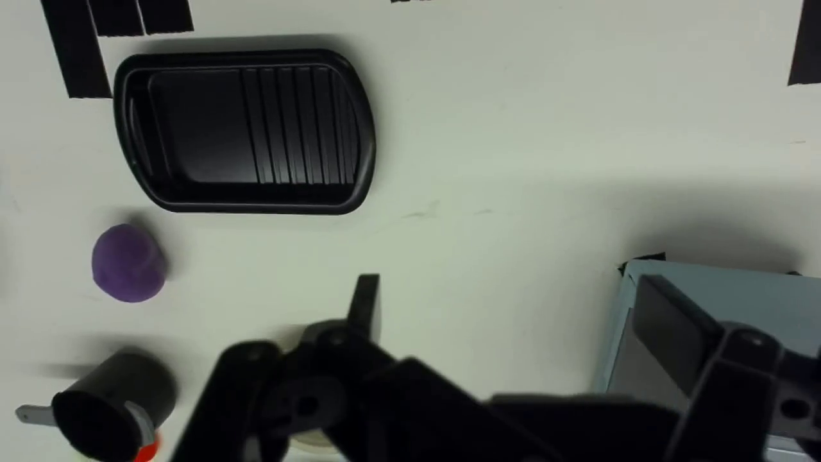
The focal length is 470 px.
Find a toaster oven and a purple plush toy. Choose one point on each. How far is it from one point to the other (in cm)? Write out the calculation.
Toaster oven: pixel (761, 294), depth ≈ 41.0 cm
Purple plush toy: pixel (128, 262), depth ≈ 49.8 cm
Gap in the image plane ≈ 60.5 cm
Depth gap = 49.8 − 41.0 = 8.8 cm
Total distance = √(gap in the image plane² + depth gap²) = √(60.5² + 8.8²) = 61.1 cm
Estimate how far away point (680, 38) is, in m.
0.38
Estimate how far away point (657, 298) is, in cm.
14.4
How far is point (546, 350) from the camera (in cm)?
52.8
